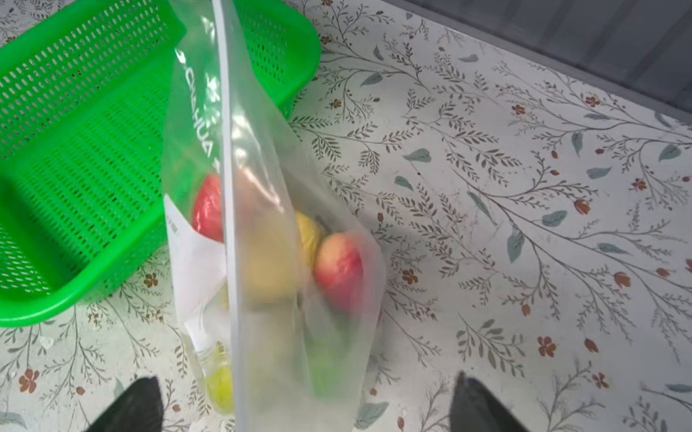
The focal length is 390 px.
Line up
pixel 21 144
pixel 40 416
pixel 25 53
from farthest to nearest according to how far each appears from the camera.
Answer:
pixel 21 144 > pixel 25 53 > pixel 40 416

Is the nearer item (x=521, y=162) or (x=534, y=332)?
(x=534, y=332)

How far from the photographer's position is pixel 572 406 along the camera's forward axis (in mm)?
361

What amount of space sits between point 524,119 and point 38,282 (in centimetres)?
53.8

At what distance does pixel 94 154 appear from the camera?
418 mm

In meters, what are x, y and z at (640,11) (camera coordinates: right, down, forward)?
(0.334, -0.221, 0.464)

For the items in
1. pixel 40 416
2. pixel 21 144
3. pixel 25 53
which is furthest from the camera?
pixel 21 144

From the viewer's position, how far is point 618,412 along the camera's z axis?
0.363m

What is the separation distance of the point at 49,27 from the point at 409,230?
1.411 ft

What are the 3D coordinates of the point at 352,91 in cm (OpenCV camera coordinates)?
(0.6, -14.8, 48.5)

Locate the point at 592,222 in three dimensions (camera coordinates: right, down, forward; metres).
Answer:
(0.251, 0.003, 0.433)

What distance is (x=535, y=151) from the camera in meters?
0.466

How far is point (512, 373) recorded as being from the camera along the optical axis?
368mm

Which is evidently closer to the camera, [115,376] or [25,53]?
[115,376]

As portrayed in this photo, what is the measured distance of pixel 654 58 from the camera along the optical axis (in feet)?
1.633

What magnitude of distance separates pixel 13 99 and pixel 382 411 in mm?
464

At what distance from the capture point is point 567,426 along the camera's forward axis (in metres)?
0.355

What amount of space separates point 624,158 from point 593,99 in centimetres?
8.1

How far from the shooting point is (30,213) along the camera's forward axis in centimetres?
38.4

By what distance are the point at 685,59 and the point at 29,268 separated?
0.735 m

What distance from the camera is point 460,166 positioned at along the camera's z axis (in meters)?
0.450

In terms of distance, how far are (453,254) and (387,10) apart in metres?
0.347
